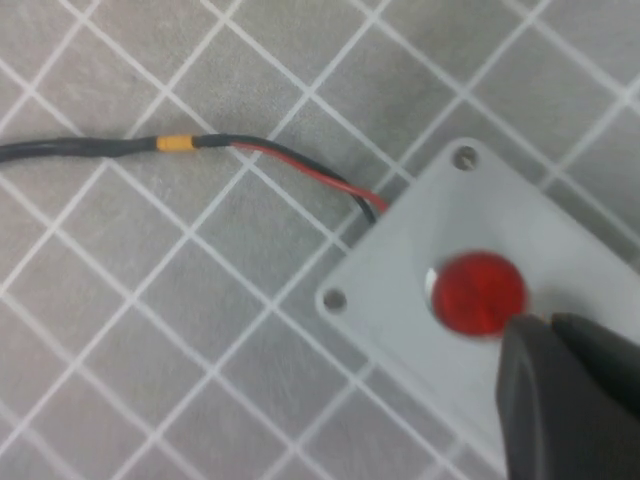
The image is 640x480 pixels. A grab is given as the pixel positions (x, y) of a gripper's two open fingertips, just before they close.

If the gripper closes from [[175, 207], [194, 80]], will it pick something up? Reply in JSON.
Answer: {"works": true}

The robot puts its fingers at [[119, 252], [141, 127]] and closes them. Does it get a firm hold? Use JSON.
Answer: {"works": false, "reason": "slips"}

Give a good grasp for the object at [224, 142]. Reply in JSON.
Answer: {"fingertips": [[210, 199], [217, 87]]}

